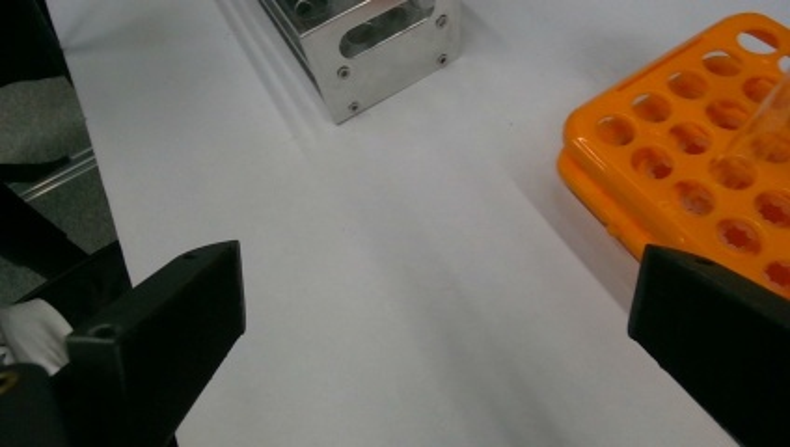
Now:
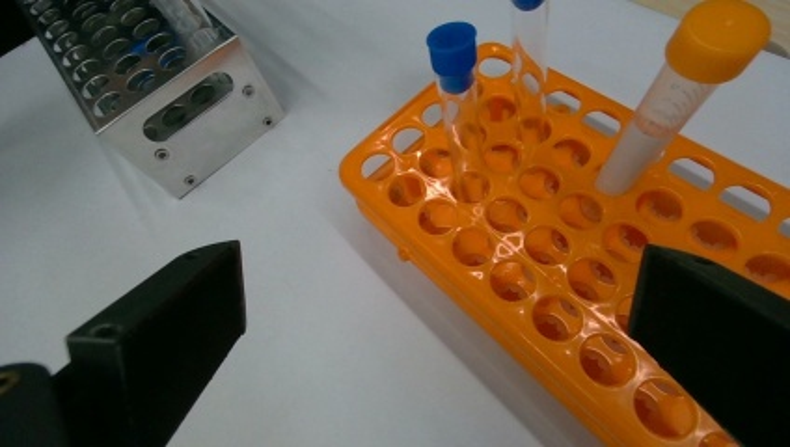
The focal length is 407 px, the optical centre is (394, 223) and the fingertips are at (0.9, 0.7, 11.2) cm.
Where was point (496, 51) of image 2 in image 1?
[760, 24]
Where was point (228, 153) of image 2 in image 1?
[396, 85]
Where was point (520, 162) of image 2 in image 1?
out of view
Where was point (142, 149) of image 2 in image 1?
[330, 63]
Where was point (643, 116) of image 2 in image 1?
out of view
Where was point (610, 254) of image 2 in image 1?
out of view
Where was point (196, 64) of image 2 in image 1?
out of view
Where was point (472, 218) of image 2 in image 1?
[737, 205]
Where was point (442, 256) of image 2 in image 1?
[703, 240]
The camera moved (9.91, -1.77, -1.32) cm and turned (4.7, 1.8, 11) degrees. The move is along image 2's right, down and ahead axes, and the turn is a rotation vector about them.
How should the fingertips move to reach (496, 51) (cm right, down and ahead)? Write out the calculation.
In image 1: (760, 24)
Lens distortion: small
Corrected for the turn = (760, 24) rotated by (-4.7, -1.8, -11) degrees = (685, 8)
Parallax in x = 685 − 496 = 189 px
Pixels from centre = 685 − 394 = 291 px
Depth = (focal length × move right − pixels from centre × move ahead) ÷ parallax = (407 × 9.91 − 291 × (-1.32)) ÷ 189 = (4033.37 − (-384.12)) ÷ 189 = 4417.49 ÷ 189 = 23.4 cm
Right of the camera = (x − centre x) × depth ÷ focal length = (496 − 394) × 23.4 ÷ 407 = 5.9 cm
Down from the camera = (y − centre y) × depth ÷ focal length = (51 − 223) × 23.4 ÷ 407 = -9.9 cm
From the fingertips = (right, down, depth) − fingertips = (5.9, -9.9, 23.4) − (0.9, 0.7, 11.2) = (5.0, -10.6, 12.2) cm
Between the fingers? no
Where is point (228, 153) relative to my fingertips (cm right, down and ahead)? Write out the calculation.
In image 1: (396, 85)
Lens distortion: small
Corrected for the turn = (396, 85) rotated by (-4.7, -1.8, -11) degrees = (361, 124)
Parallax in x = 361 − 228 = 133 px
Pixels from centre = 361 − 394 = -33 px
Depth = (focal length × move right − pixels from centre × move ahead) ÷ parallax = (407 × 9.91 − (-33) × (-1.32)) ÷ 133 = (4033.37 − 43.56) ÷ 133 = 3989.81 ÷ 133 = 30.0 cm
Right of the camera ≈ -12.4 cm
Down from the camera ≈ -5.2 cm
From the fingertips = (right, down, depth) − fingertips = (-12.4, -5.2, 30.0) − (0.9, 0.7, 11.2) = (-13.3, -5.9, 18.8) cm
Between the fingers? no
